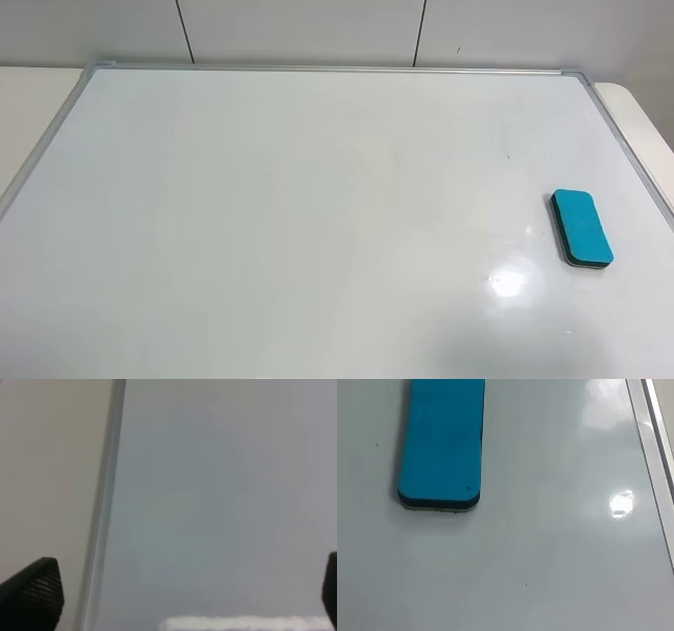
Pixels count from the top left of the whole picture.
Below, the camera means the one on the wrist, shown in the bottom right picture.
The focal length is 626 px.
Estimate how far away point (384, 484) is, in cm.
39.8
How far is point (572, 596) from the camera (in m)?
0.356
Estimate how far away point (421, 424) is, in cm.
40.0
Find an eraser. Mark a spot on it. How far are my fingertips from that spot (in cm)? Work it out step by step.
Where the fingertips would meet: pixel (470, 617), depth: about 12.0 cm
Eraser: pixel (440, 433), depth: about 39.6 cm
Forward = object depth - fingertip depth = 39.6 - 12.0 = 27.6 cm
Right of the fingertips: about -0.8 cm
Down from the fingertips: about -4.5 cm
Distance = sqrt(forward^2 + right^2 + down^2) = sqrt(27.6^2 + (-0.8)^2 + (-4.5)^2) = 28.0 cm
